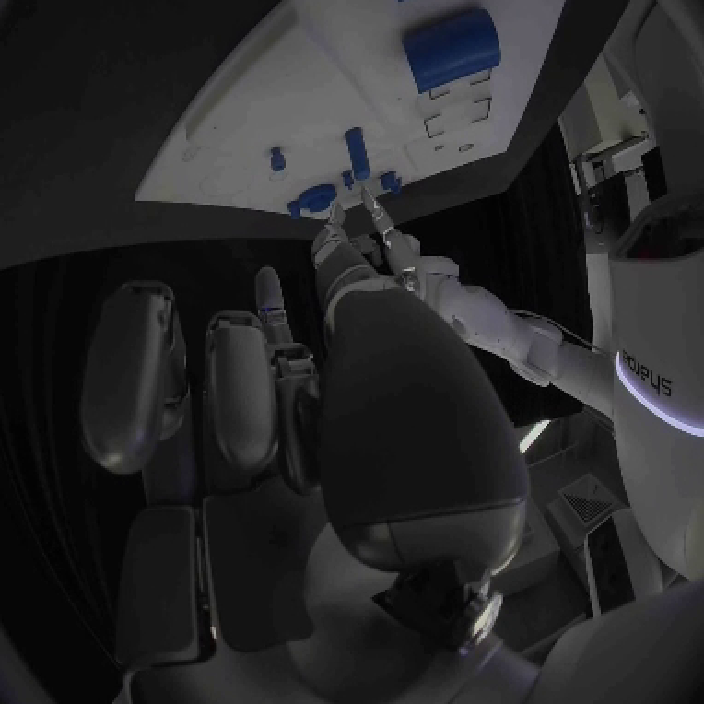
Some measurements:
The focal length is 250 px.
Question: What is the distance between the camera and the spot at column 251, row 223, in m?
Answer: 0.394m

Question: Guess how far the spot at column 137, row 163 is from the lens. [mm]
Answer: 134mm

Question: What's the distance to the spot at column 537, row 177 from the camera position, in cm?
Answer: 106.3cm

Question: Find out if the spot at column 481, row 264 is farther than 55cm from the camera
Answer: Yes

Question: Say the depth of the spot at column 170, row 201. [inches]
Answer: 8.5in

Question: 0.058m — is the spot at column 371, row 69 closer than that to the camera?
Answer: No

